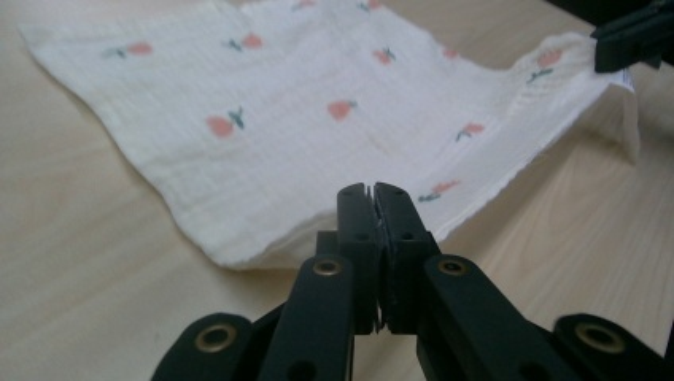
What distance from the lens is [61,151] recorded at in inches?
6.76

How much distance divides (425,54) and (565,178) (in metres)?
0.15

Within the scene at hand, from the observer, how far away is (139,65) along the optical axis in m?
0.22

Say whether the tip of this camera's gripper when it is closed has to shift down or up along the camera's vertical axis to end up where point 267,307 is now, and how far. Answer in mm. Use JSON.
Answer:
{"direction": "down", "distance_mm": 42}

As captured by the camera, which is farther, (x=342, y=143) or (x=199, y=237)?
(x=342, y=143)

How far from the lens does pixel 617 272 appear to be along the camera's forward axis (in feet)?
0.64

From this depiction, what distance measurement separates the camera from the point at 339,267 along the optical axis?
0.233 ft

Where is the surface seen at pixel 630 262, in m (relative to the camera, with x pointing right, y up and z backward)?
(0.173, -0.043, -0.202)

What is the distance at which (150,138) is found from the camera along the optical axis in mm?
188

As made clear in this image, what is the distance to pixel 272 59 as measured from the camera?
0.26 metres

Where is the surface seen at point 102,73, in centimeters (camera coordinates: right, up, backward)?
(-14.4, 7.2, -21.0)

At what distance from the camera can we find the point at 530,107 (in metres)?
0.25

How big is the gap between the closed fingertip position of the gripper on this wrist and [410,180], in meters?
0.10

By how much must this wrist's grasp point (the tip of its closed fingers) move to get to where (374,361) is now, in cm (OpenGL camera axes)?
(0.6, -6.3, -2.9)

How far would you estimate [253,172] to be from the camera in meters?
0.19

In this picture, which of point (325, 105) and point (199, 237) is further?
point (325, 105)

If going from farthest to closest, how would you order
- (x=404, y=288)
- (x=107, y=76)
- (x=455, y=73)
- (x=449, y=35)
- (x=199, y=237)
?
1. (x=449, y=35)
2. (x=455, y=73)
3. (x=107, y=76)
4. (x=199, y=237)
5. (x=404, y=288)

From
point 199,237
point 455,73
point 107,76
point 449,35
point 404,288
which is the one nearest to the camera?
point 404,288

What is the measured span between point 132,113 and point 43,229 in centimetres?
7.8

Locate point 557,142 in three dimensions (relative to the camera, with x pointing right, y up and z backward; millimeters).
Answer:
(168, 37, -262)

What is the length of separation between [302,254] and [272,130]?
90 millimetres

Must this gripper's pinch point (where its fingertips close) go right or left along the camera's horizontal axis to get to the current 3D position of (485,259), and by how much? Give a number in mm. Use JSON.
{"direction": "right", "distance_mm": 70}

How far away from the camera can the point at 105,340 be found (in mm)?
128

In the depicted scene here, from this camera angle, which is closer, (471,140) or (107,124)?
(107,124)

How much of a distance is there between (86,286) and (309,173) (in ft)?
0.37

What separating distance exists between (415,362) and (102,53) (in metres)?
0.26

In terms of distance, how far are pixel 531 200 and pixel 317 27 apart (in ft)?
0.71
